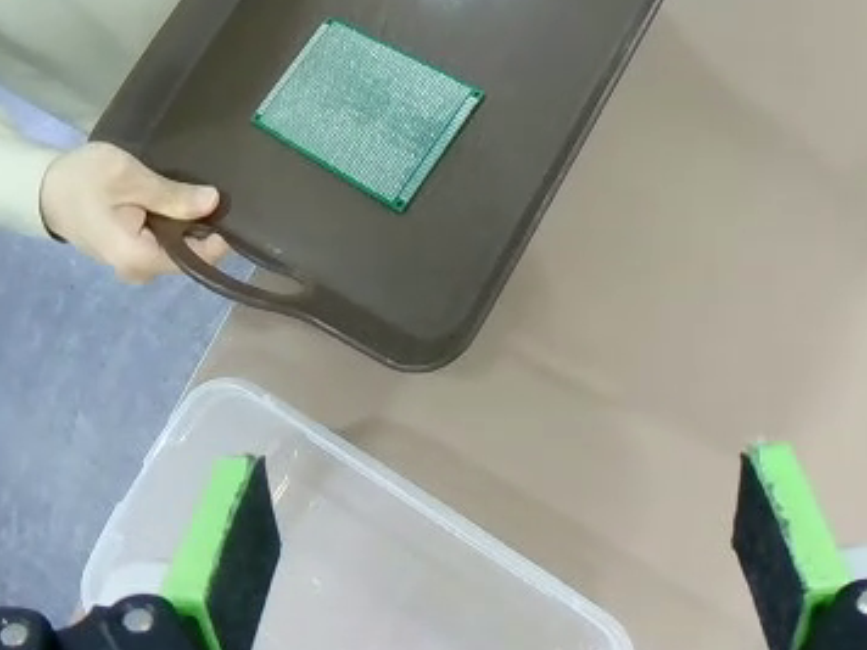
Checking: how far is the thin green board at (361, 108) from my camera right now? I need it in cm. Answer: 52.4
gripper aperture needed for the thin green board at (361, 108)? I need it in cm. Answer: 8.3
